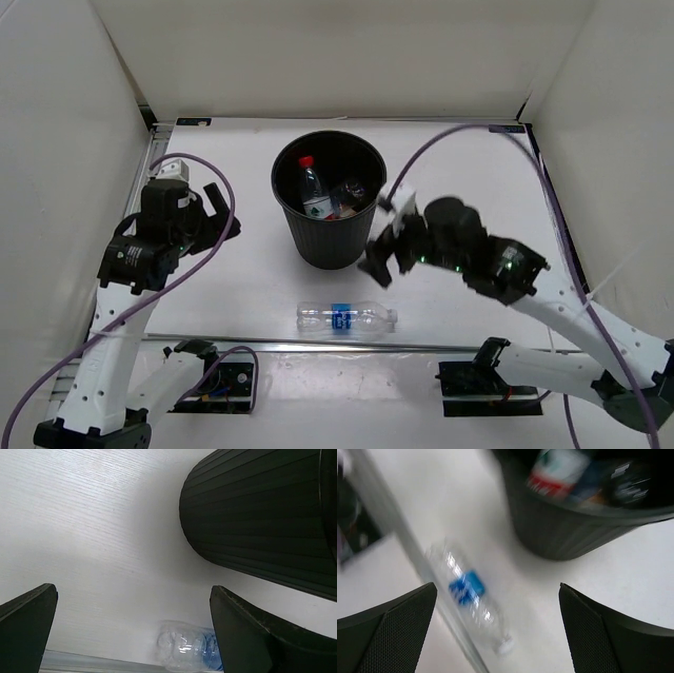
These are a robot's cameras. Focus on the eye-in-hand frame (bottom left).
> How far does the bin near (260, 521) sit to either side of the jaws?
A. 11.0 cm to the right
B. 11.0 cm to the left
A.
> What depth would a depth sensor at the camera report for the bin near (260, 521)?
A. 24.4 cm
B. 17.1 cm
A.
